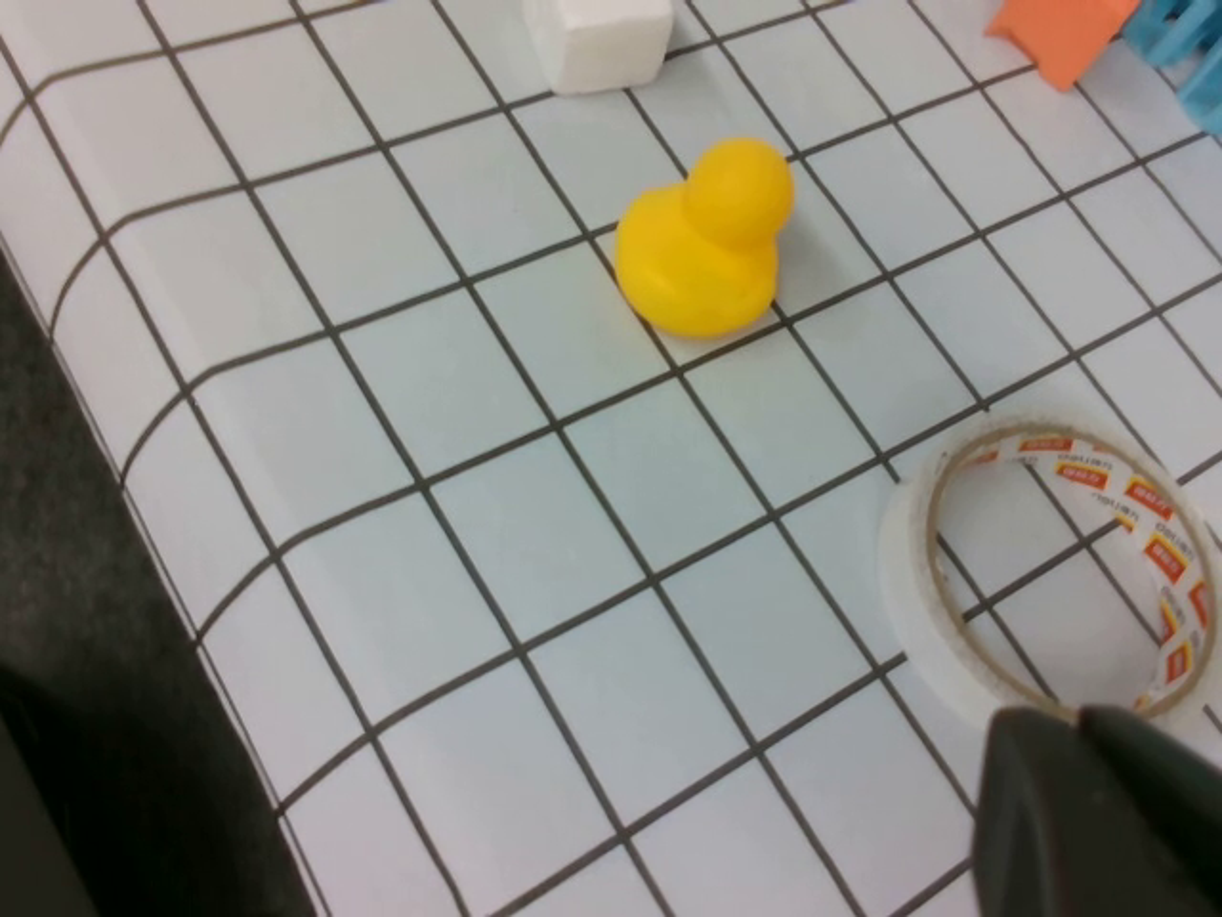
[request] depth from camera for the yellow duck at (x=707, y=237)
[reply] It's 12.2 inches away.
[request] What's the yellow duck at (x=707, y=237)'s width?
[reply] Looks like 1.8 inches.
